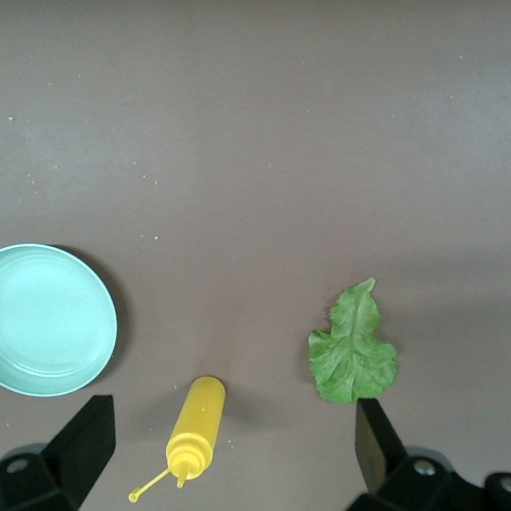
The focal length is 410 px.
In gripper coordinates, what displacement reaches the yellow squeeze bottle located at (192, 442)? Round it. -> It's 6 centimeters to the left, 15 centimeters down and 23 centimeters forward in the gripper's frame.
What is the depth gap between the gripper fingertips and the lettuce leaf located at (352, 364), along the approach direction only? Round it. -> 36 centimeters ahead.
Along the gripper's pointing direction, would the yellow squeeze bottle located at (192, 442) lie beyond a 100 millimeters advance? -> Yes
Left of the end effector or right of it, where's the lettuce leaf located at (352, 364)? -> Pretty sure it's right.
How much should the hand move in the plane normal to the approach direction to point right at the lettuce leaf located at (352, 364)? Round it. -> The in-plane displacement from the gripper axis to the lettuce leaf located at (352, 364) amounts to 13 centimeters to the right and 12 centimeters down.
